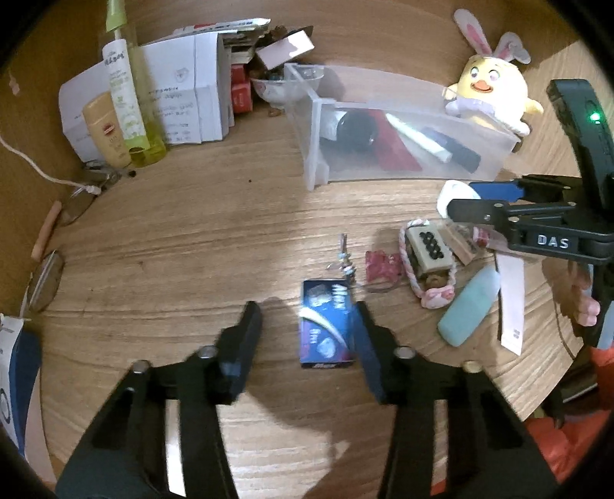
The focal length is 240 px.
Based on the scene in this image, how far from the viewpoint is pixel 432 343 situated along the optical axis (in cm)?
11.6

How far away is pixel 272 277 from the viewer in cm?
14.0

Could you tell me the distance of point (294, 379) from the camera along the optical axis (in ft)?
0.347

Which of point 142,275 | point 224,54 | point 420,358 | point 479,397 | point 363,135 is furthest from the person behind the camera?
point 224,54

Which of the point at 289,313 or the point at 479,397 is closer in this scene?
the point at 479,397

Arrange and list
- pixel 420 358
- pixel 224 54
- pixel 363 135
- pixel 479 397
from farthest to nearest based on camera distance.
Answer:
1. pixel 224 54
2. pixel 363 135
3. pixel 420 358
4. pixel 479 397

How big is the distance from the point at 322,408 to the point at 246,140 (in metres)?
0.257

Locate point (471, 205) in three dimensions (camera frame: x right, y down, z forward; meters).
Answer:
(0.122, -0.032, 0.142)

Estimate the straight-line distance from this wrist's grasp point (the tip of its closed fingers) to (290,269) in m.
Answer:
0.028

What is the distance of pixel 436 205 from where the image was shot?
0.188 metres

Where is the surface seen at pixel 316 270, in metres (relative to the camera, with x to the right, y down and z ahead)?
(0.006, 0.013, 0.145)

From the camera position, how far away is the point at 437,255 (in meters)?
0.135

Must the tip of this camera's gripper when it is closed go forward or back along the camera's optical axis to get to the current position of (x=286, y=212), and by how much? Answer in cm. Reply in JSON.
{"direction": "forward", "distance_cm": 4.2}

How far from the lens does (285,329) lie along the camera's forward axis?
0.399 feet

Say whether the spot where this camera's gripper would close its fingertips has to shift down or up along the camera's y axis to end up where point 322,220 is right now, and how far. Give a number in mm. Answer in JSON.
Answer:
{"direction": "up", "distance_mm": 55}

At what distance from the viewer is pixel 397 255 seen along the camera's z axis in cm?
14.8

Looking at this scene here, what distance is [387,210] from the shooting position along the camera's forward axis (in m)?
0.180

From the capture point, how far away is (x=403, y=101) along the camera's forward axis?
0.896 ft

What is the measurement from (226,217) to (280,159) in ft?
0.279

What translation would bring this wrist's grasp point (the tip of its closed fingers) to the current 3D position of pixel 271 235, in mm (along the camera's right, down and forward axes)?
(-24, -43, 29)

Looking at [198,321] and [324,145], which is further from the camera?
[324,145]

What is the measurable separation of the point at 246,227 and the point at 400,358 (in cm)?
13.1

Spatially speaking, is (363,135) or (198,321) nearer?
(198,321)

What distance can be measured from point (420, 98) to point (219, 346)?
0.380 metres

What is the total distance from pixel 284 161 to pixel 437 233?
5.88 inches

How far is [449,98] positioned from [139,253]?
446mm

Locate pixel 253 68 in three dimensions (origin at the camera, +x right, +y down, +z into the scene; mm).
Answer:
(-71, -240, 241)
